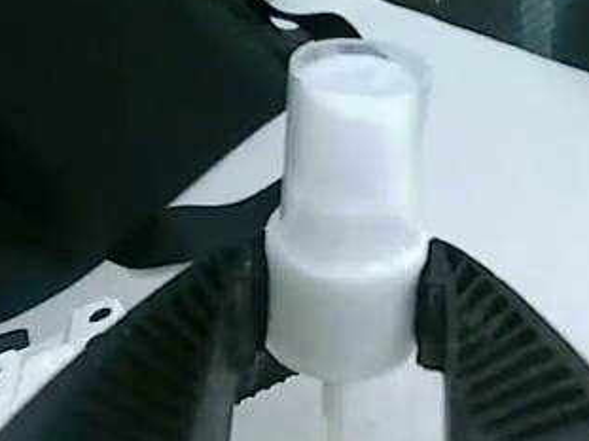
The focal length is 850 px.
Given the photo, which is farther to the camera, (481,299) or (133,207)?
(133,207)

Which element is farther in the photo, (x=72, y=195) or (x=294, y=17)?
(x=294, y=17)

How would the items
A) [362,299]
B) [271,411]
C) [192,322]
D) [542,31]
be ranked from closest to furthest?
[192,322], [362,299], [271,411], [542,31]

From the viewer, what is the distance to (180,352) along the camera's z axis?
4.09 inches

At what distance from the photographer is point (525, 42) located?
4.102 feet

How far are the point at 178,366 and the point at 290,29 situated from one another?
25.95 inches

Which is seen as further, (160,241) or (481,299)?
(160,241)

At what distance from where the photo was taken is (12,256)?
1.889 ft

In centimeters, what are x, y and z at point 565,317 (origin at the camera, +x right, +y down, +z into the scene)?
(15.5, 5.6, 48.8)

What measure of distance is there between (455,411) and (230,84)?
0.557 metres

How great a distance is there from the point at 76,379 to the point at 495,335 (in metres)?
0.053

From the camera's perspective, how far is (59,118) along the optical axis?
564 millimetres

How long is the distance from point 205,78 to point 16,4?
141mm

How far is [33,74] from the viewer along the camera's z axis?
0.550 metres

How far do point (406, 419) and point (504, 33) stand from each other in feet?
2.947

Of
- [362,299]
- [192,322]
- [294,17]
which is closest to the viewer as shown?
[192,322]

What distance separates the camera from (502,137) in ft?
2.028

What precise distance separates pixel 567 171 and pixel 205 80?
267 mm

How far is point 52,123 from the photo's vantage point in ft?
1.841

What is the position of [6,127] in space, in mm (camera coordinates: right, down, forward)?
(-179, -59, 547)

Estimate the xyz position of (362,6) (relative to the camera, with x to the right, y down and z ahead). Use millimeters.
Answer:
(65, -206, 806)

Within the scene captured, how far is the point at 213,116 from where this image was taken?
63.9cm

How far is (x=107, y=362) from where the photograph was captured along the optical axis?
0.332 feet
